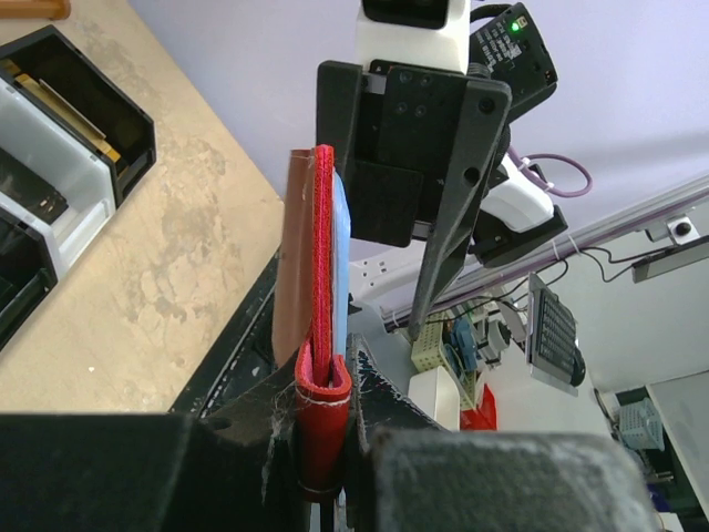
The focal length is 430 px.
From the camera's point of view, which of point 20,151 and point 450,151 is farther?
point 20,151

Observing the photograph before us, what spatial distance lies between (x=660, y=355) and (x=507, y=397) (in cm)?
106.6

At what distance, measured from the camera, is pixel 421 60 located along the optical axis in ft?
0.70

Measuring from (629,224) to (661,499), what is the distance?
2.37 meters

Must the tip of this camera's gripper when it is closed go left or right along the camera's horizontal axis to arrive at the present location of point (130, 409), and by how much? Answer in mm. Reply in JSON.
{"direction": "left", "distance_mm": 243}

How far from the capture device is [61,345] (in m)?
0.43

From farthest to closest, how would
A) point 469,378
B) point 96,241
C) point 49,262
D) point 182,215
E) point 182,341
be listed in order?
point 469,378
point 182,215
point 182,341
point 96,241
point 49,262

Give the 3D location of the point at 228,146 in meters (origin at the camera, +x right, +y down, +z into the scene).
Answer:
(-0.250, -0.234, 0.817)

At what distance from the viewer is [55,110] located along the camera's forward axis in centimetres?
50.5

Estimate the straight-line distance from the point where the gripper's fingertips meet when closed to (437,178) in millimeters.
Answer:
121

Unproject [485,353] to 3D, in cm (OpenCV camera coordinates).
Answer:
(45.7, 30.2, 156.4)

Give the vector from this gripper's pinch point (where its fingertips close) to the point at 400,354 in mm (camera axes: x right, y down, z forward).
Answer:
(105, 177, 889)

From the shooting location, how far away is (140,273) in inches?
21.47

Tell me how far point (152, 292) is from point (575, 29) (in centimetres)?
73.9

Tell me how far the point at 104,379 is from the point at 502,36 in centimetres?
48.5

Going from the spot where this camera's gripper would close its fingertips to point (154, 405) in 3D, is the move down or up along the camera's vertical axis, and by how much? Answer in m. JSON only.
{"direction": "down", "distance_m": 0.131}

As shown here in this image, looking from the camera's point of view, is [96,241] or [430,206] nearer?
[430,206]

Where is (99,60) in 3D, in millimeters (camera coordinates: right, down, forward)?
(-386, -310, 631)

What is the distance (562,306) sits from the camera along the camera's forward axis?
93.4 cm

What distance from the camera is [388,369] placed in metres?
0.96

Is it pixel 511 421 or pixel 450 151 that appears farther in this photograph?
pixel 511 421

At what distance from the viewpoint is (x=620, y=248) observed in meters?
0.84

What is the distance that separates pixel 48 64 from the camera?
505 mm

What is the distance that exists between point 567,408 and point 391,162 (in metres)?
3.17

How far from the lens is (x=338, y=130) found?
21.0 cm

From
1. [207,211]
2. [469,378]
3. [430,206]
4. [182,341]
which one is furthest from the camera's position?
[469,378]

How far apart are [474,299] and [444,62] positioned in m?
0.79
